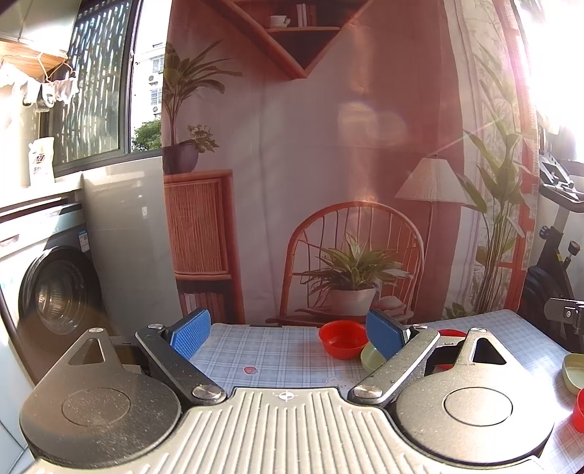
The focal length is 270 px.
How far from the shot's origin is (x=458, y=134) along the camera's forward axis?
0.59m

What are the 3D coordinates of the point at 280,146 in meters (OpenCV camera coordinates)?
(-0.016, -0.236, 0.625)

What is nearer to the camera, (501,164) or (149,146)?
(501,164)

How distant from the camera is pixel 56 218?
82.9 cm

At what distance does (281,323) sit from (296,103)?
592 mm

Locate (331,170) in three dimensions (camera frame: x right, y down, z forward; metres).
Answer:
(0.108, -0.179, 0.638)

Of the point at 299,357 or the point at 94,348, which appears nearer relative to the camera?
the point at 94,348

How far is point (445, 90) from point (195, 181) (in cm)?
71.1

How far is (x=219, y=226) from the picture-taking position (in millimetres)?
686

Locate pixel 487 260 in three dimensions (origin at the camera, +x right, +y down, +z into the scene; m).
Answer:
(0.629, 0.047, 0.690)

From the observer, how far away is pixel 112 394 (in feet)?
0.17

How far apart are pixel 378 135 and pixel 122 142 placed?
3.704 feet

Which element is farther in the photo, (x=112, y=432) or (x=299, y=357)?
(x=299, y=357)

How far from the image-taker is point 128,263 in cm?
111.0

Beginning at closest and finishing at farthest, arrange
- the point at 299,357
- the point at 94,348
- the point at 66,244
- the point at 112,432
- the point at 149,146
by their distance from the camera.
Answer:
1. the point at 112,432
2. the point at 94,348
3. the point at 299,357
4. the point at 66,244
5. the point at 149,146

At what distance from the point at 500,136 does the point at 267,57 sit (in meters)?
0.69

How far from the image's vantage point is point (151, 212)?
3.394ft

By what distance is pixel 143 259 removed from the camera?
109.9 centimetres

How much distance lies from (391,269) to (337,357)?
1.009 feet

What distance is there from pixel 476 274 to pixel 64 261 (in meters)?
1.53

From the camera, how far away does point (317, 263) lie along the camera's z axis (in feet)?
2.33

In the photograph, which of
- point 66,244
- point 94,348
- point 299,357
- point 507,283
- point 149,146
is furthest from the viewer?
point 149,146

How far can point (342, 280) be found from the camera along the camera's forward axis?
28.47 inches
